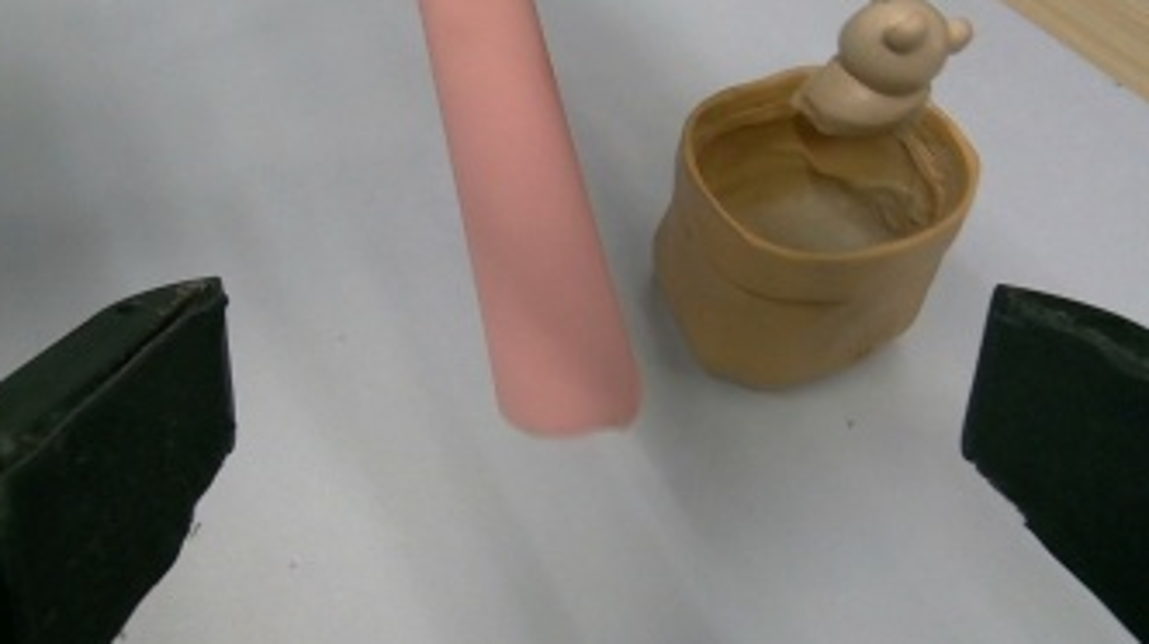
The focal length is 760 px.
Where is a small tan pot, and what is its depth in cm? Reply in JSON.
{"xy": [815, 219], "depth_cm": 24.5}
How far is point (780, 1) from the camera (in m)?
0.348
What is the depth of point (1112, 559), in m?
0.067
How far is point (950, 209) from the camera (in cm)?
19.6
